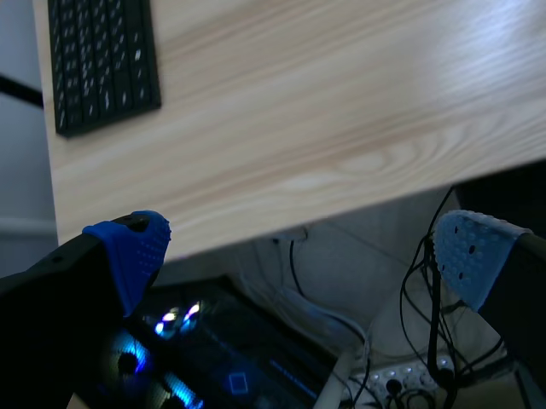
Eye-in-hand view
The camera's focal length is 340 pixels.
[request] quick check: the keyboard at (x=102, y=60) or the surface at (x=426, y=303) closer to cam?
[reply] the keyboard at (x=102, y=60)
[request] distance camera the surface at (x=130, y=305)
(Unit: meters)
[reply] ~0.094 m
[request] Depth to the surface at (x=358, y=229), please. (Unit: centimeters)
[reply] ~97.5 cm
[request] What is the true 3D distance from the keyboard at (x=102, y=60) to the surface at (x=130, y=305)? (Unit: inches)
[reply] ~11.8 in
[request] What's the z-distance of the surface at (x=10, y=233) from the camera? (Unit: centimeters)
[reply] ~60.2 cm
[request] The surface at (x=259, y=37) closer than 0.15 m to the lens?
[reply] no
